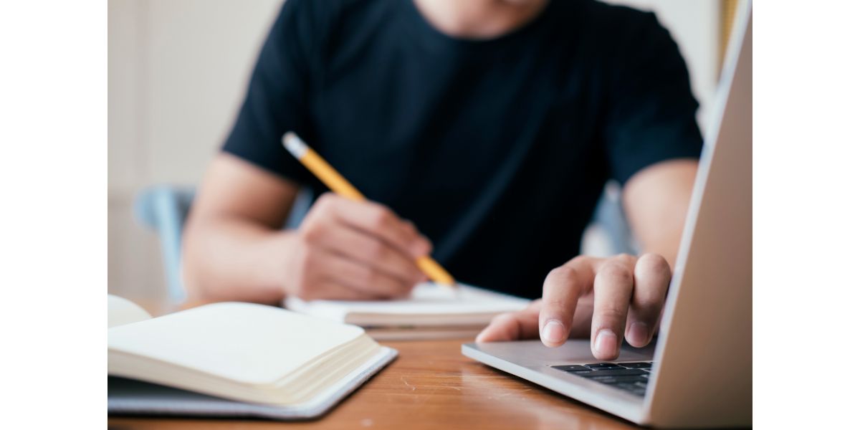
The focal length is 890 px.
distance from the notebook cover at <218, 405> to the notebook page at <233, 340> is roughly 3 inches
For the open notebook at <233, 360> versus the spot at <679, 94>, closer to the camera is the open notebook at <233, 360>.
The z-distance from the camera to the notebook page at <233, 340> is 19 inches.
